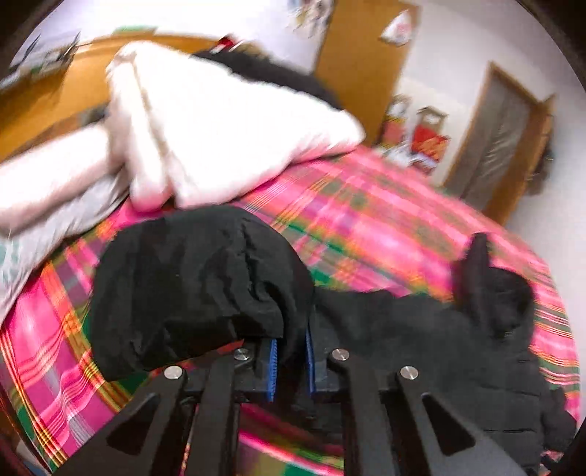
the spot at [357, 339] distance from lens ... 15.4 cm
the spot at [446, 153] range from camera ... 191.0 cm
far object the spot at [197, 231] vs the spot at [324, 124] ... the spot at [324, 124]
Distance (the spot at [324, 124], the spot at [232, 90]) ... 32.3 cm
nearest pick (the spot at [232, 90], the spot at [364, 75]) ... the spot at [232, 90]
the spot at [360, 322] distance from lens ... 16.1 cm
